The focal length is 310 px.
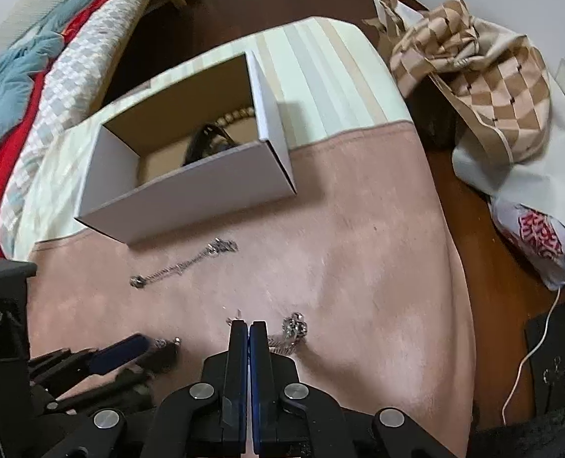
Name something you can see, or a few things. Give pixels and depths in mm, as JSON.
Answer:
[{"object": "checkered bag", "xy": [478, 78], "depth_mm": 515}, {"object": "striped cloth", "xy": [324, 68], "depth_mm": 295}, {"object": "box", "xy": [190, 197], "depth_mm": 228}]

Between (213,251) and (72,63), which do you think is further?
(72,63)

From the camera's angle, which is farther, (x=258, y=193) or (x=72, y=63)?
(x=72, y=63)

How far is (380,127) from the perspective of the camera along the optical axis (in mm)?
248

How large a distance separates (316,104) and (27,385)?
11.98 inches

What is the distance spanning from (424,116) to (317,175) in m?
0.522

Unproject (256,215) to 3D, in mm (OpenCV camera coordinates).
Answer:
(-21, -11, 249)

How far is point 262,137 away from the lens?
185 millimetres

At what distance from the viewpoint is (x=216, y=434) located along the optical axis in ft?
0.210

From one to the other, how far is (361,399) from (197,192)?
0.612ft

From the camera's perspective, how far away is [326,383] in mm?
181

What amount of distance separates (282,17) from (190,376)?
1.502 meters

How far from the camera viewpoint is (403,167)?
22.8 centimetres

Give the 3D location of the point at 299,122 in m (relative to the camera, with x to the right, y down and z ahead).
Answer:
(0.018, -0.100, 0.276)

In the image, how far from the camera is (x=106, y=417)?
0.057 metres

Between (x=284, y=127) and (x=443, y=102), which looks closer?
(x=284, y=127)

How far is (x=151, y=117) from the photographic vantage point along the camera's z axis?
0.284 m

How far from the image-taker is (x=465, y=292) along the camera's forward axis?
199 millimetres
